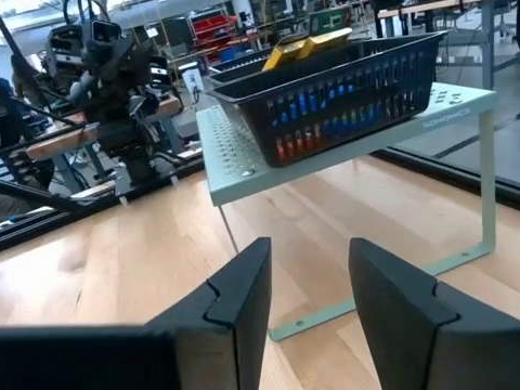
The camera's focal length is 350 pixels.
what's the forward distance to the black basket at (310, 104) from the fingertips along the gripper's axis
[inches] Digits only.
5.2
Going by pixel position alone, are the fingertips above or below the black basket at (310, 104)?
below
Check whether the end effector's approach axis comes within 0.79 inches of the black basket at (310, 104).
no
